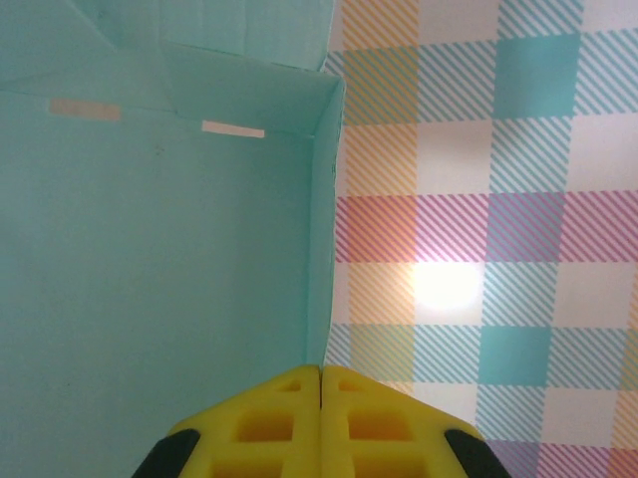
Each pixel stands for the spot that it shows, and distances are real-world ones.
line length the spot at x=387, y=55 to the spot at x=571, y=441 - 572mm
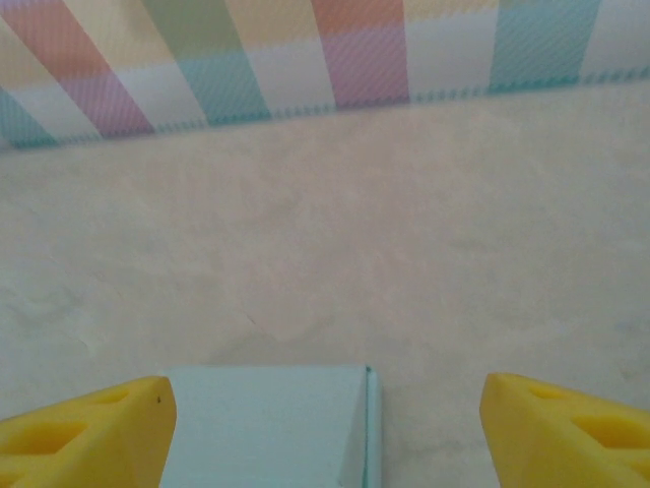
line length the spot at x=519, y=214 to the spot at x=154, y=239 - 355mm
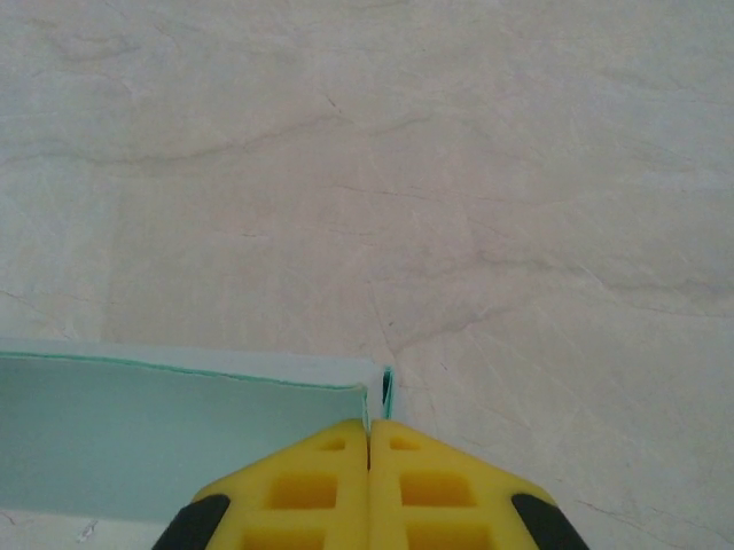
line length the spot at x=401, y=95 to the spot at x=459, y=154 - 65mm
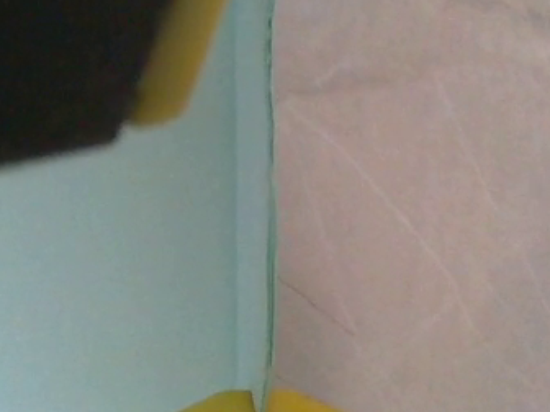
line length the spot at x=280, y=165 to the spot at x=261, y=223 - 14mm
